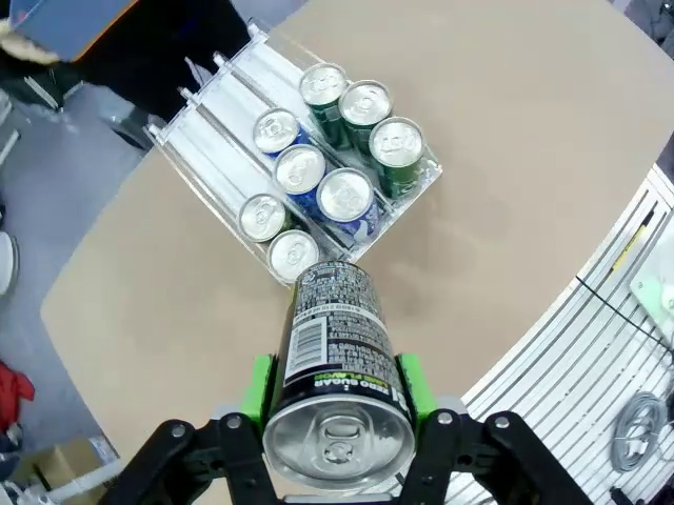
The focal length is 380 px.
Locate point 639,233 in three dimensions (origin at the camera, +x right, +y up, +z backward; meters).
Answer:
(0.548, 0.039, -0.535)

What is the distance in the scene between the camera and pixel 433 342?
17.93 inches

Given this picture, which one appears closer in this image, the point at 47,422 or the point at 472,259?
the point at 472,259

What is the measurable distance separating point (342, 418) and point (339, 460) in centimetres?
2.0

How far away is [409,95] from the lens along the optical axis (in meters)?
0.495

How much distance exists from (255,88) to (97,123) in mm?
1761

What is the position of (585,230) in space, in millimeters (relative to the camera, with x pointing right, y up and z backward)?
(330, 32, -433)

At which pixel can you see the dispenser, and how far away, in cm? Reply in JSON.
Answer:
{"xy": [226, 126], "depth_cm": 53.5}

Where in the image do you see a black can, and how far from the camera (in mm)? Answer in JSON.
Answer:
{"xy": [335, 363], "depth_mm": 123}

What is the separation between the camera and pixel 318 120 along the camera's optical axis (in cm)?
40.7

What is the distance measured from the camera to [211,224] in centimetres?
52.6

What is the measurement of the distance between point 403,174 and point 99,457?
1.821 m

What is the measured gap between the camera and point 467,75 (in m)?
0.484

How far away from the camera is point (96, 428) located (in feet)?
4.948

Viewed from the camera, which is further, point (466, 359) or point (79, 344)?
point (79, 344)

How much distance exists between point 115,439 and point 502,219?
0.706 m

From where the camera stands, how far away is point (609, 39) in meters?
0.448

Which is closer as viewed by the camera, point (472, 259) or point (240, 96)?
point (472, 259)

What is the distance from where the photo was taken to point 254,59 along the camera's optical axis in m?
0.541
